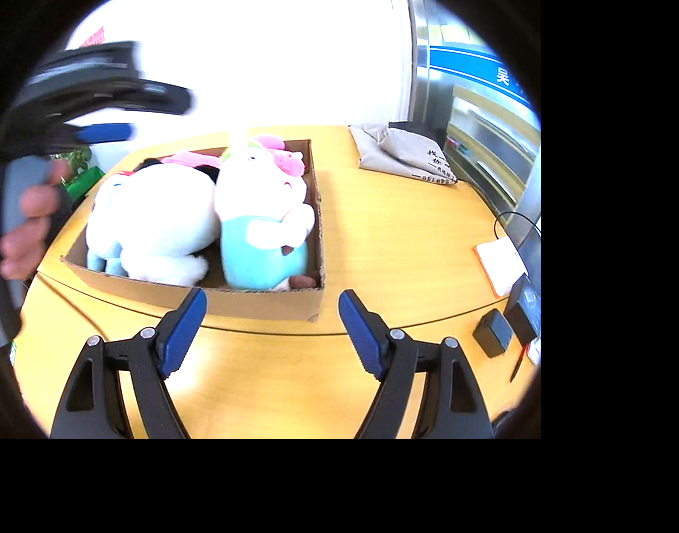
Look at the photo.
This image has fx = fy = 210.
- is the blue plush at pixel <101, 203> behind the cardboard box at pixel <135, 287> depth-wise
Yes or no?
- yes
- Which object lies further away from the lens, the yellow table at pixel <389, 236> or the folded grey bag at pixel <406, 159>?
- the folded grey bag
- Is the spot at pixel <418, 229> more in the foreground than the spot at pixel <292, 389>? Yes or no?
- no
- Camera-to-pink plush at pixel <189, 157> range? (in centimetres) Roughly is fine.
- approximately 35 cm
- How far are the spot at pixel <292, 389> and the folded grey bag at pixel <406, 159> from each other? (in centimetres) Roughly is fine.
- approximately 55 cm
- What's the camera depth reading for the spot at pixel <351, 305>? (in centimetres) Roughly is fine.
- approximately 10 cm
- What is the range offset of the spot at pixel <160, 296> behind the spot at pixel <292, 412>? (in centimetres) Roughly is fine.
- approximately 6 cm
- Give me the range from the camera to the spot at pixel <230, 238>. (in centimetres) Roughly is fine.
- approximately 21 cm
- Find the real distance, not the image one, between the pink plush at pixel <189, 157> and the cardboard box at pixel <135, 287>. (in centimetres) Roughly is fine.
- approximately 25 cm
